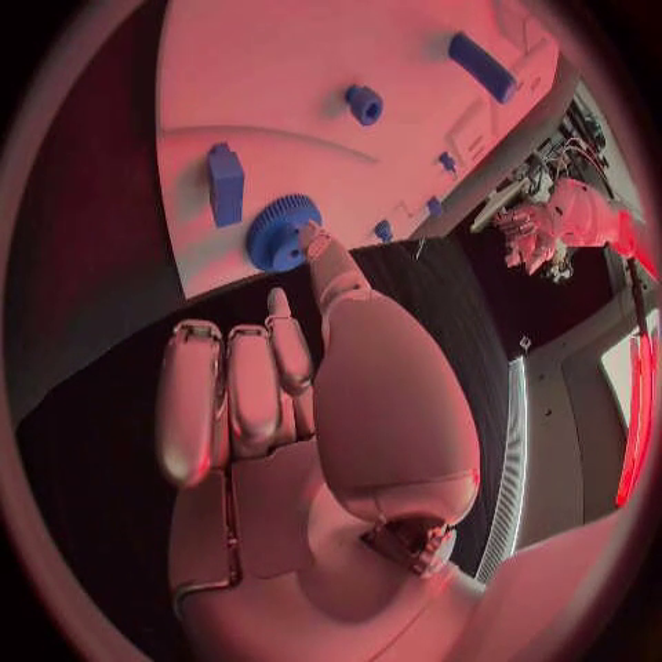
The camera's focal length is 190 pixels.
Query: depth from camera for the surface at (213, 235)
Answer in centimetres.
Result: around 9.8 cm
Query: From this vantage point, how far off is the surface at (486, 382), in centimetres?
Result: around 112.4 cm
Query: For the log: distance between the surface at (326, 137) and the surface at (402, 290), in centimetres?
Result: around 88.1 cm
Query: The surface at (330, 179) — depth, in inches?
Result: around 4.6 in
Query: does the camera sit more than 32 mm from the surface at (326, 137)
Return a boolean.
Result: true
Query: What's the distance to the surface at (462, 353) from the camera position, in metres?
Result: around 1.023 m
